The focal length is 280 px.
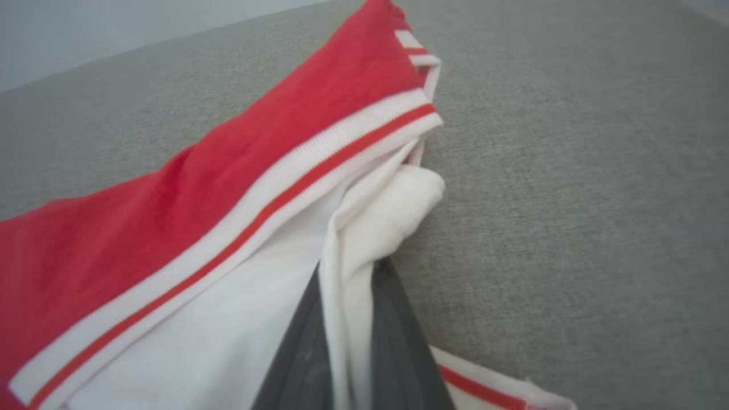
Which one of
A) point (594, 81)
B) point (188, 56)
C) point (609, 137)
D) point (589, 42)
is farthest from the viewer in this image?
point (188, 56)

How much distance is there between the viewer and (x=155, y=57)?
0.215m

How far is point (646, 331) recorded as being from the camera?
0.084 metres

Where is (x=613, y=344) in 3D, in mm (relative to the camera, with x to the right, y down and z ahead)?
(76, 36, 84)

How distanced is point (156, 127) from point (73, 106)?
95mm

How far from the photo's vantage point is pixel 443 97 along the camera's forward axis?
0.145 metres

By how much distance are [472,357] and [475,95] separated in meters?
0.124

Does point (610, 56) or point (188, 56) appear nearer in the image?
point (610, 56)

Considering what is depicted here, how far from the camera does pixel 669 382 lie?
7.7 cm

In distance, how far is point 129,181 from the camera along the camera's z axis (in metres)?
0.134

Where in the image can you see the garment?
(228,188)

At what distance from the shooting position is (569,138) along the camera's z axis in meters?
0.122

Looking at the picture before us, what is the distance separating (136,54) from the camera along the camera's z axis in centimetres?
22.5

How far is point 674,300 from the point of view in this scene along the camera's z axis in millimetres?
87

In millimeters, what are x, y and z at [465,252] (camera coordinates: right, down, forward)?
(36, 9, 102)

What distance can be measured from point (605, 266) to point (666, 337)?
26 mm

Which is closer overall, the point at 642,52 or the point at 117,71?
the point at 642,52

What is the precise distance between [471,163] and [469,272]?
50 millimetres
